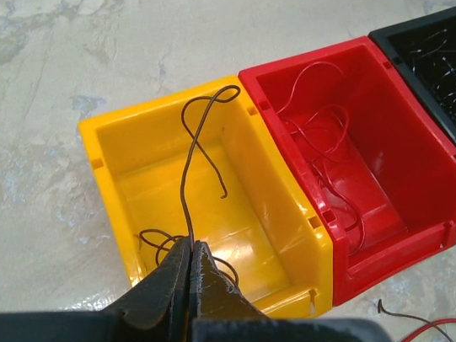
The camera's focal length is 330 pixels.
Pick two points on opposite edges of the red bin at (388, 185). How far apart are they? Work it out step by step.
Actual size ≈ 18.0 cm
Edges: (324, 48), (414, 262)
Apparent size = √((414 - 324)² + (262 - 48)²) = 232 px
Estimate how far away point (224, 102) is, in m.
0.242
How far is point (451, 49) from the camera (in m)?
0.294
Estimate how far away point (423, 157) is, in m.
0.249
